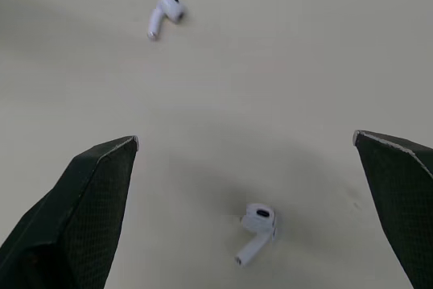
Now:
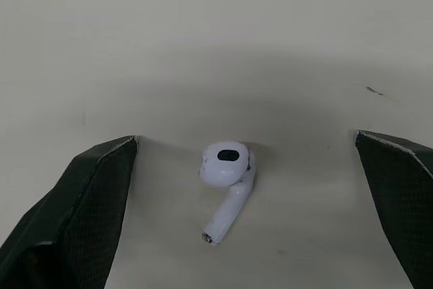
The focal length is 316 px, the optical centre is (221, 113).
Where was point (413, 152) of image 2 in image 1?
on the gripper
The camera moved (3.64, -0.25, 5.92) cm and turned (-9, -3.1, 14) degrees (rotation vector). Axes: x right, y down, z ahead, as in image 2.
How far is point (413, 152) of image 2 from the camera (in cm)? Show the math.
Same point in image 1: it moves with the camera, so can't triangulate
Depth ≈ 7.2 cm
